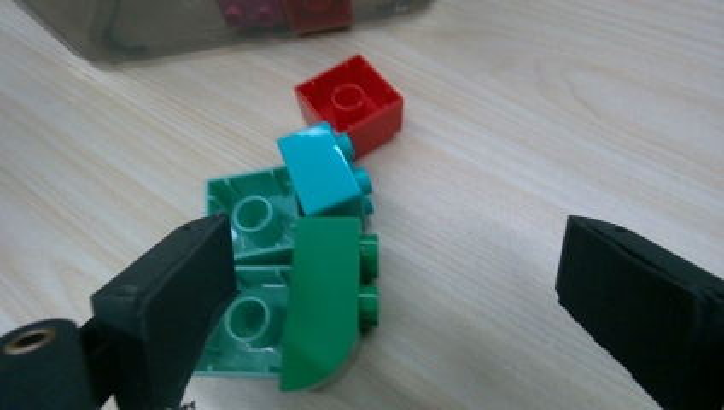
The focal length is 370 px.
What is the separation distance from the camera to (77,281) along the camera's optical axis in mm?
141

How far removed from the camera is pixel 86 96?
0.605 ft

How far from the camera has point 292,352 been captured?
9.5 centimetres

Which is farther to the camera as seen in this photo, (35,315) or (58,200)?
(58,200)

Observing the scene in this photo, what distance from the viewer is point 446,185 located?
0.495 feet

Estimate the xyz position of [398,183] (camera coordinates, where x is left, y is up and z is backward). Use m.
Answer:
(-0.015, 0.009, -0.153)

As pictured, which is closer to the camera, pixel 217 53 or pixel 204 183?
pixel 204 183

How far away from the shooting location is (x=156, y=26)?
6.71 inches

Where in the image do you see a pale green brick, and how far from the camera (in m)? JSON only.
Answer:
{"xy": [248, 257], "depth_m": 0.120}

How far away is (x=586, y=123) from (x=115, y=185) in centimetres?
20.6

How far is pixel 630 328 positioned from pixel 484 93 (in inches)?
4.93

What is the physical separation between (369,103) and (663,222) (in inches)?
4.81

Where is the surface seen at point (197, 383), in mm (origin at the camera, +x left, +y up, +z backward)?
(54, -59, -122)

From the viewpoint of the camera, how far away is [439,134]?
162 mm

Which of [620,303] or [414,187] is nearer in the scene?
[620,303]

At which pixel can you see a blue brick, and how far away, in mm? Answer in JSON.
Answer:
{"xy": [320, 175], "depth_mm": 120}

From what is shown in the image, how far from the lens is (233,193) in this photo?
0.444 feet

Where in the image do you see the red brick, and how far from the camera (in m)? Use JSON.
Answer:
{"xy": [352, 101], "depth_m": 0.152}

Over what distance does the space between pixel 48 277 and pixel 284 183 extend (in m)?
0.099

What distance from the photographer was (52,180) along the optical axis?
16.3 cm
